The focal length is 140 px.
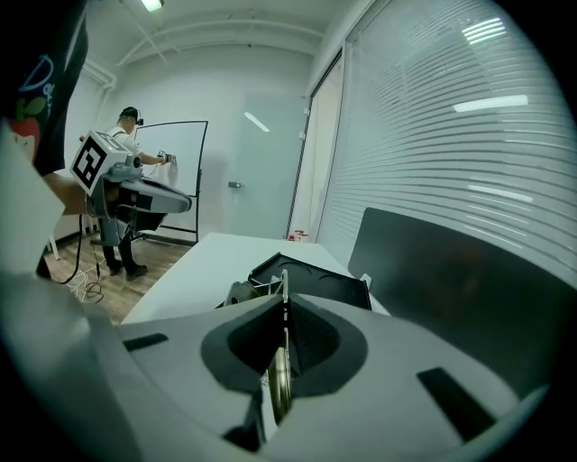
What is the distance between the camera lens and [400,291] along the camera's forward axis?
0.251 metres

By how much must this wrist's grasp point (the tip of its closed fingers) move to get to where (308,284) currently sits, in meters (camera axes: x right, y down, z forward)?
(0.054, 0.067, 0.171)

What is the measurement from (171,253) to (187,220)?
561 mm

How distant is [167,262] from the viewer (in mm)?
1372

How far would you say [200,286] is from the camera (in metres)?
0.286

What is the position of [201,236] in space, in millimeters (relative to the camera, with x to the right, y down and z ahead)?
(-1251, 117, 1797)

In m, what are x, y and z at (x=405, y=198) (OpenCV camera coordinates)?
(0.330, -0.084, 0.305)

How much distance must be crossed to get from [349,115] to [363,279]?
31.58 inches

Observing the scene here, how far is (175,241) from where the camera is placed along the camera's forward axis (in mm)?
1770

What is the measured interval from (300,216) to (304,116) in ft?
4.418

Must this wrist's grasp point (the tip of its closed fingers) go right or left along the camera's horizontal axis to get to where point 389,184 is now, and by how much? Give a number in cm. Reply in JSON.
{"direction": "right", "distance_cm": 33.1}

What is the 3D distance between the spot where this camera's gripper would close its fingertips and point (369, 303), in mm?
215

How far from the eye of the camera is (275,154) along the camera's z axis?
1581 millimetres

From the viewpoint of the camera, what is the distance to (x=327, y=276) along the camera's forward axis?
1.041ft

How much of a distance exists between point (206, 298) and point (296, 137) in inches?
72.23

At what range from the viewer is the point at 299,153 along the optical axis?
157.1 centimetres

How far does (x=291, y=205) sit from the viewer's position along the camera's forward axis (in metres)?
1.727

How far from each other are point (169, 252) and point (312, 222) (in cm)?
214.9

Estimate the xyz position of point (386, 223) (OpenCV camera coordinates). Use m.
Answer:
(0.273, -0.015, 0.325)

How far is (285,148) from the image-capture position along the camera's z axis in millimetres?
1557

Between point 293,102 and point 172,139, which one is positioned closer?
point 172,139

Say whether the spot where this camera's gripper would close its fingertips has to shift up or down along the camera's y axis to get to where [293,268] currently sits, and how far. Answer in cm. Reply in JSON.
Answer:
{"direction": "down", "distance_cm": 4.6}

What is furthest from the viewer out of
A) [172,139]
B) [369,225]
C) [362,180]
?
[172,139]

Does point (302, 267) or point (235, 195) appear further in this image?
point (235, 195)

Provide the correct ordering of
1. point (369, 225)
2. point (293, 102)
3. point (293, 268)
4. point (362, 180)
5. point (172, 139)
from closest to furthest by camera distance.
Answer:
point (293, 268)
point (369, 225)
point (362, 180)
point (172, 139)
point (293, 102)

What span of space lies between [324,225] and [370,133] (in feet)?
1.675
